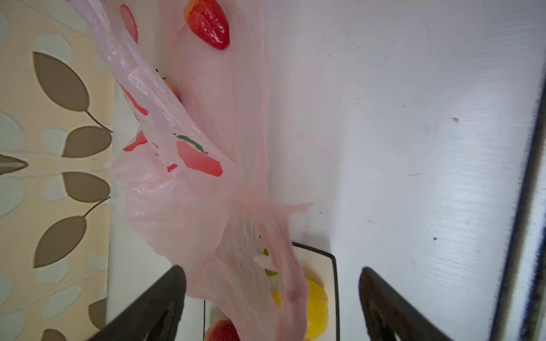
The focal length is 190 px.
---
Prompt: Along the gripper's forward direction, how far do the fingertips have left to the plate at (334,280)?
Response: 3.0 in

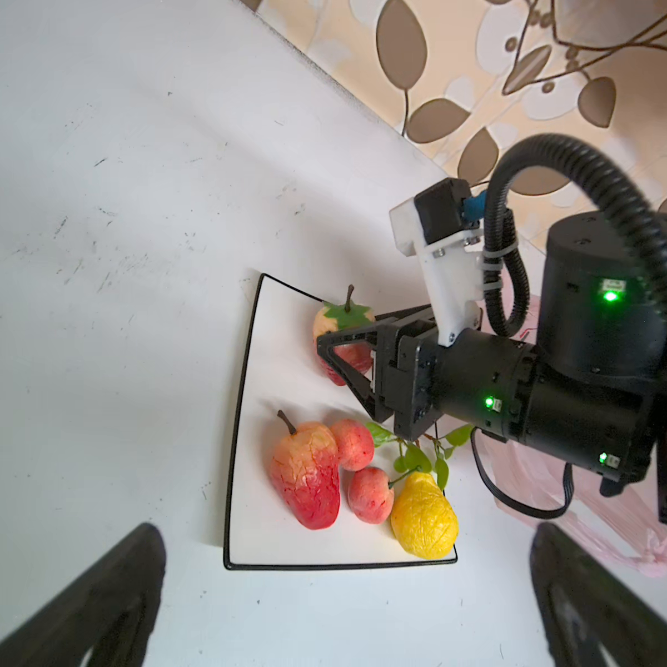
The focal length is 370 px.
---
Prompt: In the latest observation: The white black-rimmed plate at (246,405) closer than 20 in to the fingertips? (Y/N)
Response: Y

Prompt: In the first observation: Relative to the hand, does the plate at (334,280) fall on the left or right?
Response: Right

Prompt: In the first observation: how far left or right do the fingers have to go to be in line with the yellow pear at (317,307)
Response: Right by 1.8 in

